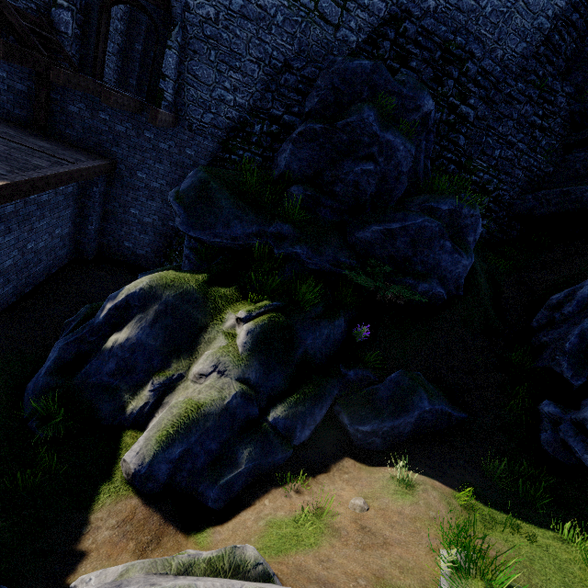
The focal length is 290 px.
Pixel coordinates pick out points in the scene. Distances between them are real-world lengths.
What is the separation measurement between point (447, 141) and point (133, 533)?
613 inches

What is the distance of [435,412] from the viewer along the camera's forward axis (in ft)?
24.4

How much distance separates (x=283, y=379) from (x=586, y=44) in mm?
17825

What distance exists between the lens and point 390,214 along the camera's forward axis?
9141 mm

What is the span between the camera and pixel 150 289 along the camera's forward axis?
21.2 feet

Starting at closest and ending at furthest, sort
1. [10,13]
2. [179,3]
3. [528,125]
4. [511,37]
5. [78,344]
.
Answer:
1. [78,344]
2. [10,13]
3. [179,3]
4. [511,37]
5. [528,125]

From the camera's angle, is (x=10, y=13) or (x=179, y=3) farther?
(x=179, y=3)

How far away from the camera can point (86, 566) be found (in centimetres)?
411

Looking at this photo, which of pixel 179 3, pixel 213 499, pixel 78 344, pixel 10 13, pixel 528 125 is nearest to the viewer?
pixel 213 499

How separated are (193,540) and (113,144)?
12443mm

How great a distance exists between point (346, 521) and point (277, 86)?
513 inches

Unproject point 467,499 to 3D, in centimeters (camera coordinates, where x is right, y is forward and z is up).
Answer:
(351, 595, -416)

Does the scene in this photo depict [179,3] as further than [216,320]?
Yes

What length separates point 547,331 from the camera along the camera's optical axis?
10047 millimetres

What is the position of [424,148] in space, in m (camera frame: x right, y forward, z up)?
(4.85, 10.98, 5.44)

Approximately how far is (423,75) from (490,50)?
3.17 m

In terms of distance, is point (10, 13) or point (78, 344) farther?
point (10, 13)

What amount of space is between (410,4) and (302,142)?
694cm

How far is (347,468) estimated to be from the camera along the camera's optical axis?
679 cm

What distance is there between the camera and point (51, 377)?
601 centimetres

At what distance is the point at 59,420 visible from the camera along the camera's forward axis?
566 centimetres

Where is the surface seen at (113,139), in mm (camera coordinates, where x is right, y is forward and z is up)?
(-6654, 10836, 5706)

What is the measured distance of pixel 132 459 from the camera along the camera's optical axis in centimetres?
518
